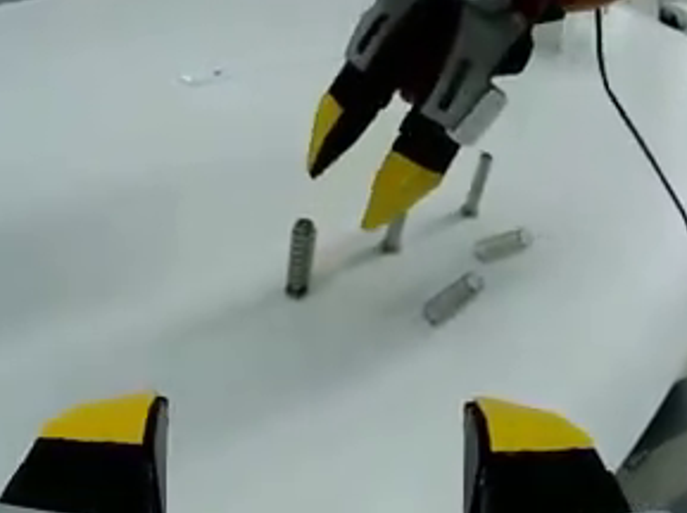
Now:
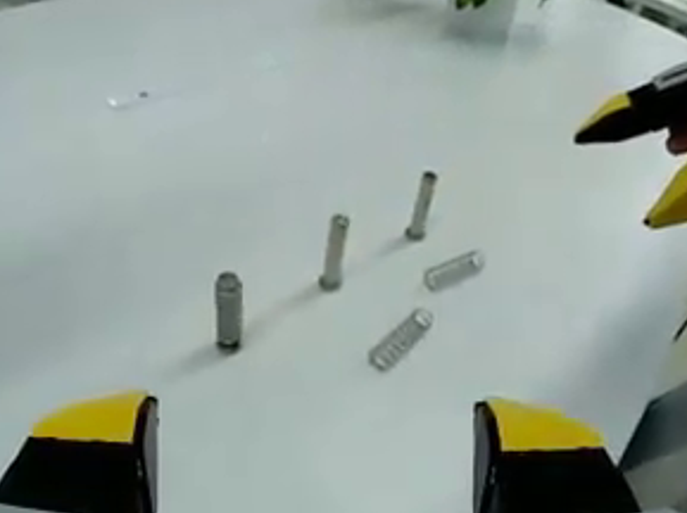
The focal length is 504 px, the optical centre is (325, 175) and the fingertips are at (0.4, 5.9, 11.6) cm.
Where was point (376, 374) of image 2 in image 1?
[429, 328]
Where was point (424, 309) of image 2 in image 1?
[475, 274]
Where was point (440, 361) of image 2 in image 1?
[488, 322]
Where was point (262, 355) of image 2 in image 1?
[325, 302]
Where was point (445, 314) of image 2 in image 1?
[494, 282]
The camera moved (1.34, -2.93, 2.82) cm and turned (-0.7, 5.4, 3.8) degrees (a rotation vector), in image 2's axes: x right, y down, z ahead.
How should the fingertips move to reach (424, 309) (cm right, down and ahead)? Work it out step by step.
Same point in image 1: (475, 274)
Lens distortion: small
Corrected for the turn = (475, 274) rotated by (0.7, -5.4, -3.8) degrees = (430, 257)
Shift in y = 257 - 309 = -52 px
Pixels from centre = 257 - 175 = 82 px
Depth = (focal length × move down - pixels from centre × move ahead) / shift = (504 × (-2.93) - 82 × 2.82) / (-52) = (-1476.72 - 231.24) / (-52) = -1707.96 / (-52) = 32.8 cm
Right of the camera ≈ 6.7 cm
Down from the camera ≈ 9.1 cm
Offset = (right, down, depth) - fingertips = (6.7, 9.1, 32.8) - (0.4, 5.9, 11.6) = (6.3, 3.2, 21.2) cm
Between the fingers? no
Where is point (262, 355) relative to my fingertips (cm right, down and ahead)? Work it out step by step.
Same point in image 1: (325, 302)
Lens distortion: too large to triangulate
Depth ≈ 29.1 cm
Right of the camera ≈ -3.8 cm
Down from the camera ≈ 10.9 cm
Offset = (right, down, depth) - fingertips = (-3.8, 10.9, 29.1) - (0.4, 5.9, 11.6) = (-4.2, 5.0, 17.5) cm
Between the fingers? no
